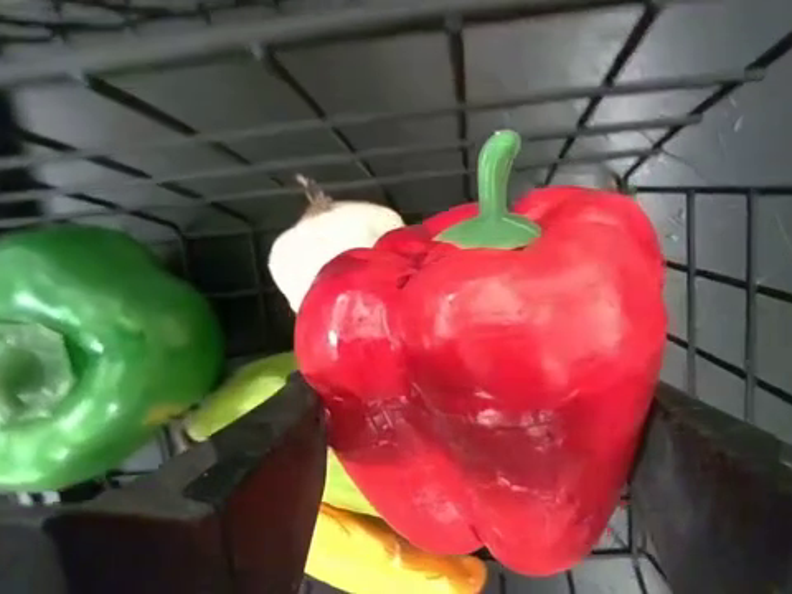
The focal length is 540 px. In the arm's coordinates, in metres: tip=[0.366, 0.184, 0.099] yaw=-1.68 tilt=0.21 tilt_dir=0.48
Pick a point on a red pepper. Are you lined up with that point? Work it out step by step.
Red pepper: at (476, 372)
Where the gripper would land: (476, 395)
Gap right in the picture ≈ 0.000 m
Gap up in the picture ≈ 0.014 m
Picture right, in the arm's axes = (cos(yaw), sin(yaw)) = (cos(-1.68), sin(-1.68)) = (-0.109, -0.994)
Picture up, in the arm's axes = (-sin(yaw), cos(yaw)) = (0.994, -0.109)
Move = gap right · picture right + gap up · picture up = 0.000 · (-0.109, -0.994) + 0.014 · (0.994, -0.109) = (0.014, -0.002) m
New position = tip + move = (0.366, 0.184) + (0.014, -0.002) = (0.380, 0.182) m
Distance to move = √(0.014² + (-0.002)²) = 0.014 m
Lined up (within 0.02 m)? 0.014 < 0.02, so yes
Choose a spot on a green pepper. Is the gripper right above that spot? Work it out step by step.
Green pepper: at (45, 353)
Where the gripper would land: (476, 395)
Gap right in the picture ≈ -0.116 m
Gap up in the picture ≈ 0.001 m
Picture right, in the arm's axes = (cos(yaw), sin(yaw)) = (cos(-1.68), sin(-1.68)) = (-0.109, -0.994)
Picture up, in the arm's axes = (-sin(yaw), cos(yaw)) = (0.994, -0.109)
Move = gap right · picture right + gap up · picture up = -0.116 · (-0.109, -0.994) + 0.001 · (0.994, -0.109) = (0.014, 0.115) m
New position = tip + move = (0.366, 0.184) + (0.014, 0.115) = (0.380, 0.299) m
Distance to move = √(0.014² + 0.115²) = 0.116 m
Lined up (within 0.02 m)? 0.116 ≥ 0.02, so no
